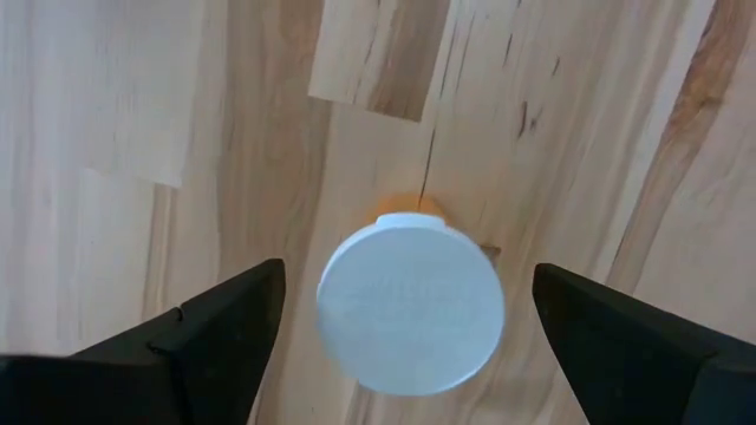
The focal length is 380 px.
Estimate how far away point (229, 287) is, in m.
0.085
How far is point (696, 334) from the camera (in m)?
0.066
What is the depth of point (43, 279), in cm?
16.6
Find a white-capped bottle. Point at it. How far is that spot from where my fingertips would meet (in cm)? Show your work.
Where the fingertips would meet: at (416, 282), depth ≈ 11.0 cm
White-capped bottle: at (411, 309), depth ≈ 9.0 cm
Ahead = object depth - fingertip depth = 9.0 - 11.0 = -2.0 cm
Right of the fingertips ≈ -0.3 cm
Down from the fingertips ≈ 0.3 cm
Distance = √(ahead² + right² + down²) = √((-2.0)² + (-0.3)² + 0.3²) = 2.0 cm
